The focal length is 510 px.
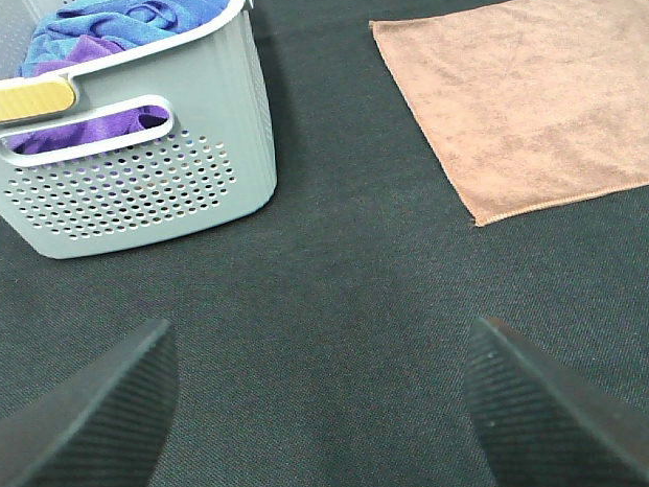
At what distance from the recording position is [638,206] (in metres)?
0.43

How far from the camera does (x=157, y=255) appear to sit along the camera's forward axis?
451 millimetres

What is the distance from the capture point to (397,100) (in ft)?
1.79

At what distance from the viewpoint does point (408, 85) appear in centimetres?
55.9

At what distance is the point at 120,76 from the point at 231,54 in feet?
0.24

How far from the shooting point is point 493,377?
10.6 centimetres

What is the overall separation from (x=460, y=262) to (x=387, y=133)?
0.553 ft

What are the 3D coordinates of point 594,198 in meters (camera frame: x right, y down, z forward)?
(0.228, -0.039, 0.441)

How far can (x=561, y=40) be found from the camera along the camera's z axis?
578 mm

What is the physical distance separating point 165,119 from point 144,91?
61 millimetres

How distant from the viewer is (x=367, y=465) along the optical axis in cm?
33.2

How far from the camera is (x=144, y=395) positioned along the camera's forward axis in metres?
0.10

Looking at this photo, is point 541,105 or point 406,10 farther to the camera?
point 406,10

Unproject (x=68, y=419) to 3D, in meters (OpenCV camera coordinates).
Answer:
(-0.038, 0.026, 0.078)

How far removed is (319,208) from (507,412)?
372 millimetres

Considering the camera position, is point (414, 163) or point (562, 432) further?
point (414, 163)

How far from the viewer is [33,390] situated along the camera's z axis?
0.39 metres

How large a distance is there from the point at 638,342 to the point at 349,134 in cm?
30.5

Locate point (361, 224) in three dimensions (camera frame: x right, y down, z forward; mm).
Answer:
(32, -17, 450)

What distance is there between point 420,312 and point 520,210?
5.25 inches

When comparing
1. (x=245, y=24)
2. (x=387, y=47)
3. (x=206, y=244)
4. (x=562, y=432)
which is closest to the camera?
(x=562, y=432)

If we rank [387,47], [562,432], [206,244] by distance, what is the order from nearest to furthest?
1. [562,432]
2. [206,244]
3. [387,47]

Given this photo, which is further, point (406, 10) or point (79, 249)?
point (406, 10)
